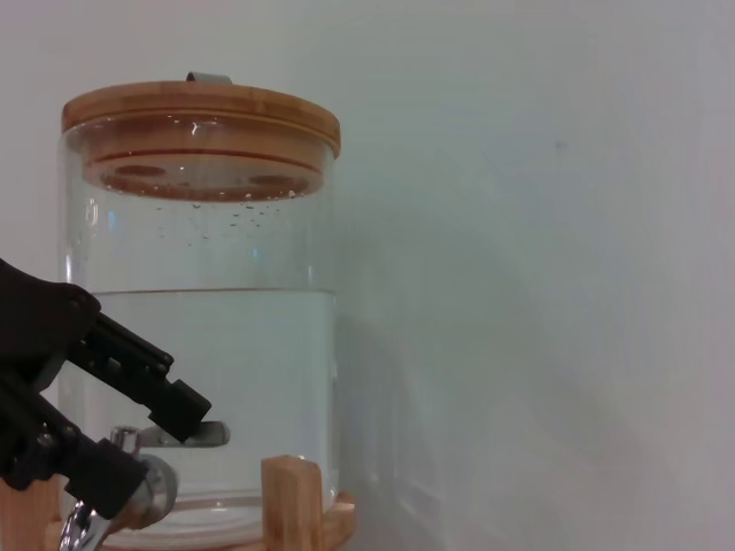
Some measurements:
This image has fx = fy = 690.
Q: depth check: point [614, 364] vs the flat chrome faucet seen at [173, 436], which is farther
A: point [614, 364]
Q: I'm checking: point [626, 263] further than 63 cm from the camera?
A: no
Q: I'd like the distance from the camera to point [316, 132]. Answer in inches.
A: 14.4 in
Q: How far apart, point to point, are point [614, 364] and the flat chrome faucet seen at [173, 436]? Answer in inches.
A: 9.7 in
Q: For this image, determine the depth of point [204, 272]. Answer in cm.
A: 33.7 cm
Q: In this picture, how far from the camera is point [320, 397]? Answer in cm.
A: 36.5 cm
